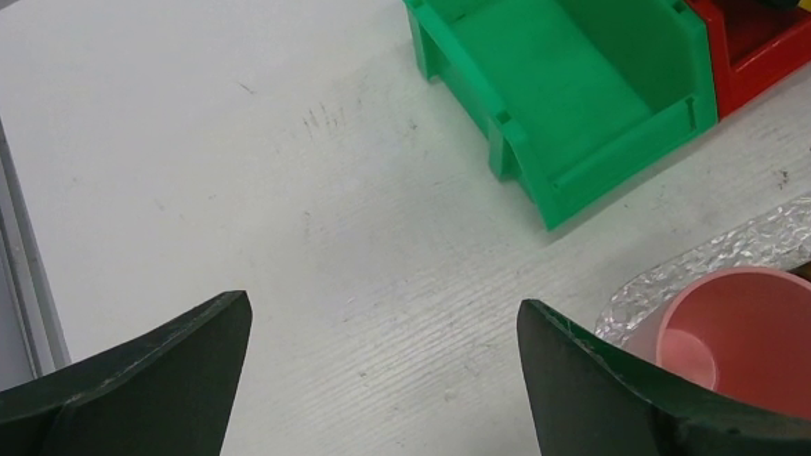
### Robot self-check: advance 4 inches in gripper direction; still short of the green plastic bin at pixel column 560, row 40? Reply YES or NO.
YES

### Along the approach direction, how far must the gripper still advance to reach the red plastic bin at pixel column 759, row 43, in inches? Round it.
8

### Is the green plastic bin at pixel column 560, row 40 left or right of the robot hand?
right

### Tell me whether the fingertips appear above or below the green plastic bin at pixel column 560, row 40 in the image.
below

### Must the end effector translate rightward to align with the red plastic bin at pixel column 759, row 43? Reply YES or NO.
YES

